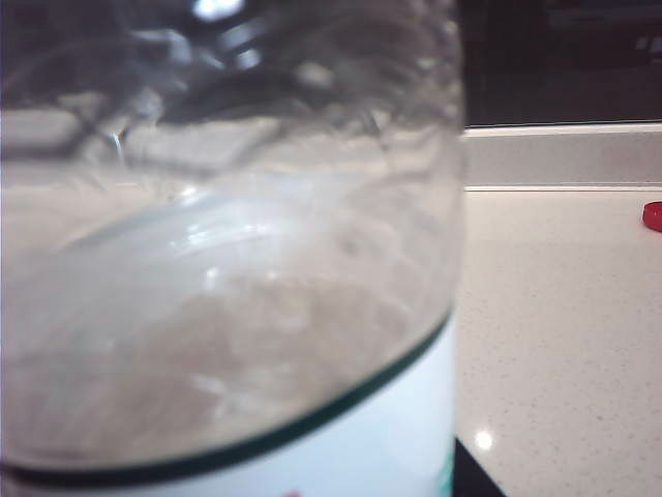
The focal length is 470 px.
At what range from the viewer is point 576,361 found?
0.23 meters

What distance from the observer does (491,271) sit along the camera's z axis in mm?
308

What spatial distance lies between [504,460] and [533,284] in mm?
136

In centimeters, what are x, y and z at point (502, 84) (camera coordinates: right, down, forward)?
(14.3, -14.1, 40.9)

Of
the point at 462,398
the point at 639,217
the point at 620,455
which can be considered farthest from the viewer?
the point at 639,217

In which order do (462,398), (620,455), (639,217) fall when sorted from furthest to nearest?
(639,217) > (462,398) > (620,455)

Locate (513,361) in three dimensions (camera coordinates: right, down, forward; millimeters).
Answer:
(86, 56, 229)

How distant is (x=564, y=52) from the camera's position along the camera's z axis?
0.39 m

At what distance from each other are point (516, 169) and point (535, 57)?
93 millimetres

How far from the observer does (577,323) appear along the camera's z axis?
25.1cm

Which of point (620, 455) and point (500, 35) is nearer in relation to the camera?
point (620, 455)

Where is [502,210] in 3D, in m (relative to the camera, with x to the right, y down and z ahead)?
(0.139, -0.031, 0.397)

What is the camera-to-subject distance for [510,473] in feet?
0.57

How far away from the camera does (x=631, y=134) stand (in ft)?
1.26

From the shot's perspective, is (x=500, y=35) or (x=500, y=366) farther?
(x=500, y=35)

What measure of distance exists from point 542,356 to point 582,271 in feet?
0.31

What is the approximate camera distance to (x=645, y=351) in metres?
0.23

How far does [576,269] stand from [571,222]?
76 mm

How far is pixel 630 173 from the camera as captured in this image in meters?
0.40

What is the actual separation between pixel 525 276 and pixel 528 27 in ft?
0.71

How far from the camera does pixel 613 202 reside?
38.8 centimetres

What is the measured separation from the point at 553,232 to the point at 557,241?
16mm

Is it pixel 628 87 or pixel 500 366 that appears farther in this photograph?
pixel 628 87
